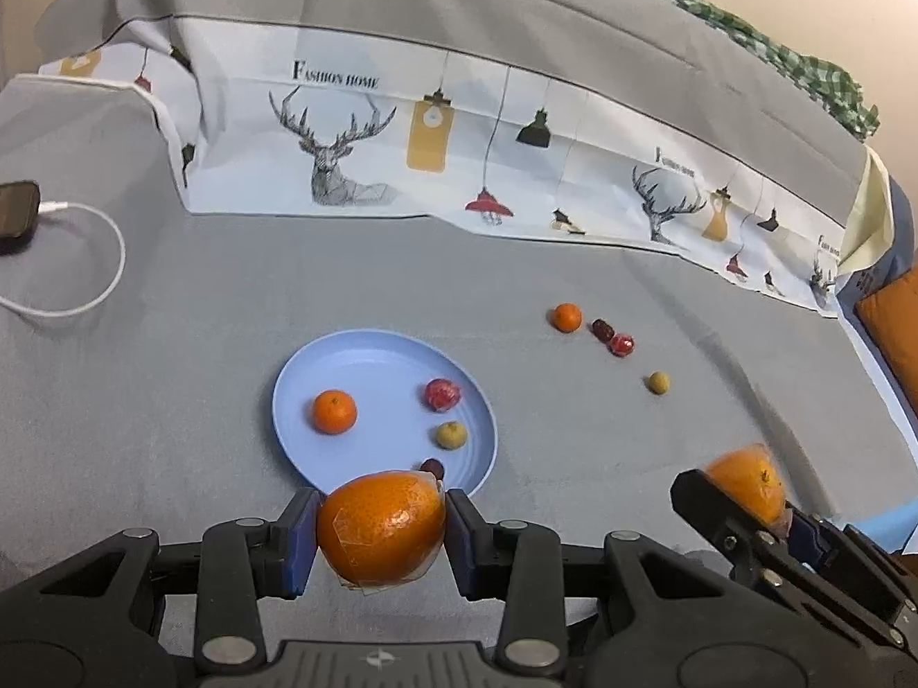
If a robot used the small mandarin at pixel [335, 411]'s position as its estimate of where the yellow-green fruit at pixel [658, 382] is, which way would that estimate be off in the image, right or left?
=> Left.
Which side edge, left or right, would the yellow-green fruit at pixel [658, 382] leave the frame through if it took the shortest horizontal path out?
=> Right.
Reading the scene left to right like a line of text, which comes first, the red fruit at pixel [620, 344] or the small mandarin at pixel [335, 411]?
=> The small mandarin.
